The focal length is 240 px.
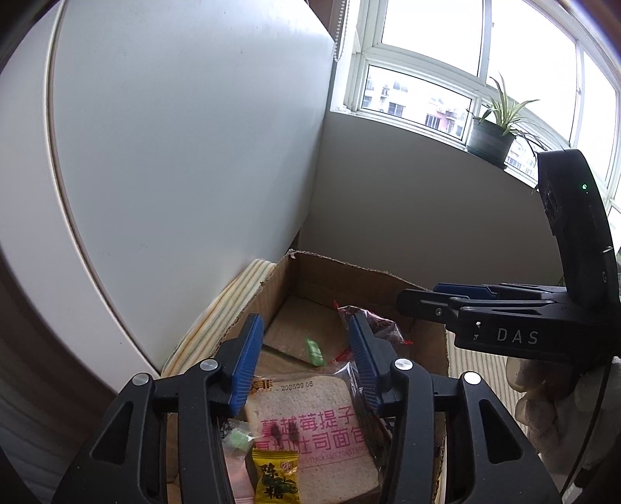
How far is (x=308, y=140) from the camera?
18.58 inches

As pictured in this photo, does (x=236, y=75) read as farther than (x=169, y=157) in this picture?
Yes

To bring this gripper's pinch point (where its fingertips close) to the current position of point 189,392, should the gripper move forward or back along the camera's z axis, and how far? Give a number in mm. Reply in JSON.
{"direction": "back", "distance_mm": 71}

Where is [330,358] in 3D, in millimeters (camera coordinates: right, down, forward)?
(24, 98, 217)

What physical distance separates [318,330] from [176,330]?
14.3cm

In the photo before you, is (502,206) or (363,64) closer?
(502,206)

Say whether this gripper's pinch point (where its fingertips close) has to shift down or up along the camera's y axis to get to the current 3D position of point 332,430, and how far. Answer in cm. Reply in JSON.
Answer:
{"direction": "down", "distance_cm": 7.9}

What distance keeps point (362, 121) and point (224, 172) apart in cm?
48.5

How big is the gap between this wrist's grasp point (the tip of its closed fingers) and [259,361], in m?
0.11

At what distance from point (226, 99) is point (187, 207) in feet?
0.33

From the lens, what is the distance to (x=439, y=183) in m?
0.57

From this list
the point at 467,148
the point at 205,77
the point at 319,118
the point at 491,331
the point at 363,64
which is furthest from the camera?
the point at 363,64

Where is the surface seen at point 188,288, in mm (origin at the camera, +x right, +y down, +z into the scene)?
(-107, 28, 198)

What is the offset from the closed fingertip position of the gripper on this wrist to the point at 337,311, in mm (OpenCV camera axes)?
(36, 26, 136)

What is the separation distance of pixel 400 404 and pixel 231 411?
0.178ft

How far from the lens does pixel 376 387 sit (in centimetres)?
7.1

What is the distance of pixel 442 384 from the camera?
0.07 meters

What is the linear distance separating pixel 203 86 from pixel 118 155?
0.09m

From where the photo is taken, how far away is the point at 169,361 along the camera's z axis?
0.18 metres

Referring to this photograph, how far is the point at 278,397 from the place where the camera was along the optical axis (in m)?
0.15

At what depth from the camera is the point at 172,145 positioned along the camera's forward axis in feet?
0.42

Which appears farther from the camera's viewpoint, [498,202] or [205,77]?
[498,202]

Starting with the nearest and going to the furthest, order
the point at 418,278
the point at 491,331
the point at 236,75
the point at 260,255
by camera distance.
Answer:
the point at 491,331
the point at 236,75
the point at 260,255
the point at 418,278

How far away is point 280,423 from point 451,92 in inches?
61.13

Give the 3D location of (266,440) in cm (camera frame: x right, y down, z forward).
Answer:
(-2.6, 12.0, 12.1)

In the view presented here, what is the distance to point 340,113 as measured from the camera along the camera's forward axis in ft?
1.78

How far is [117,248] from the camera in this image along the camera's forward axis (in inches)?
4.22
